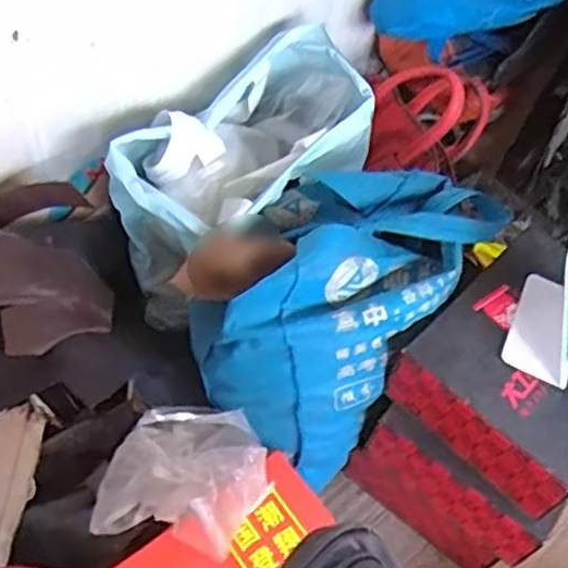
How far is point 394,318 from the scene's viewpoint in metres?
0.619

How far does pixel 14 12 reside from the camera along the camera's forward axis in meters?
0.562

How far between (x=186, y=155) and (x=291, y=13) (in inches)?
9.43

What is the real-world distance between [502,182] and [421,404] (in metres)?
0.398

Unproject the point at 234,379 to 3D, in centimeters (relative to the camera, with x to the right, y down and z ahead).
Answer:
(-4.5, 8.4, 64.3)

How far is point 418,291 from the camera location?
0.617 m

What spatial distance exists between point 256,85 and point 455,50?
0.816ft

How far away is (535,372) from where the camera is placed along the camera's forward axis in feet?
2.034

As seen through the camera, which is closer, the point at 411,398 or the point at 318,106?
the point at 411,398

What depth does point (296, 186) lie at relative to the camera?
0.728 metres

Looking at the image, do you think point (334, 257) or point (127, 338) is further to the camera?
point (127, 338)

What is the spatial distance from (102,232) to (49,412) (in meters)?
0.224

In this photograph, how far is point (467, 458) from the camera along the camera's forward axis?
25.14 inches

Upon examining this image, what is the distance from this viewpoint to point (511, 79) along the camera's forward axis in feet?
2.722

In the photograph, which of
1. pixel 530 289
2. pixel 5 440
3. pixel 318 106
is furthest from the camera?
pixel 318 106

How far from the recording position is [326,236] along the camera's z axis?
608mm

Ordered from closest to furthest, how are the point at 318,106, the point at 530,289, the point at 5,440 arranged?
the point at 5,440
the point at 530,289
the point at 318,106

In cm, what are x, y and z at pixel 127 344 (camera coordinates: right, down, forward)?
(-15.1, 5.8, 68.7)

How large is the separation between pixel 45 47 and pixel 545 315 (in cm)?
52.3

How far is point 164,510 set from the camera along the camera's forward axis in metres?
0.603

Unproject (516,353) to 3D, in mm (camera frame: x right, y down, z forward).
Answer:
(200, 59, 627)

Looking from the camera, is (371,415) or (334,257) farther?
(371,415)

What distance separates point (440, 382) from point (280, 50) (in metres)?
0.371
